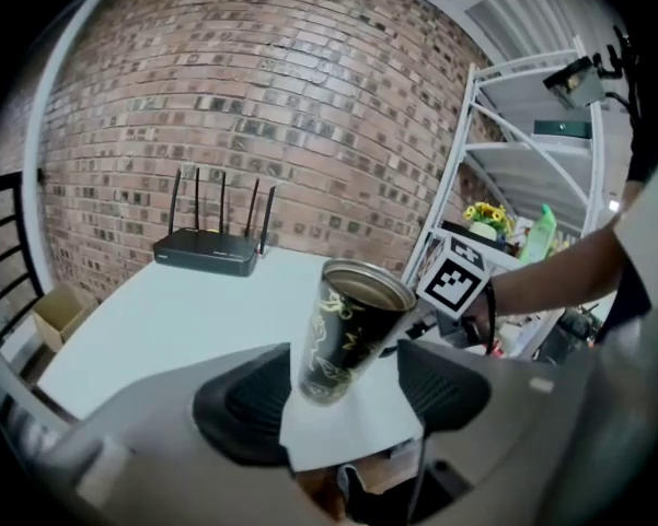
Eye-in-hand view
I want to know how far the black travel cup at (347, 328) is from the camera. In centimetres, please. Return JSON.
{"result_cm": 11.2}

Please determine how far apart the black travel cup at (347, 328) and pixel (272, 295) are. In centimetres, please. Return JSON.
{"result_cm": 26.8}

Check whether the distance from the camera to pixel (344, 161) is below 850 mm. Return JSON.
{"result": true}

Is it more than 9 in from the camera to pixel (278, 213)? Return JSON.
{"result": true}

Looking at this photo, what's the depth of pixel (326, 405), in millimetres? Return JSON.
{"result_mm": 164}

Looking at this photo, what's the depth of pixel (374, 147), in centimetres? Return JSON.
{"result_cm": 52.2}

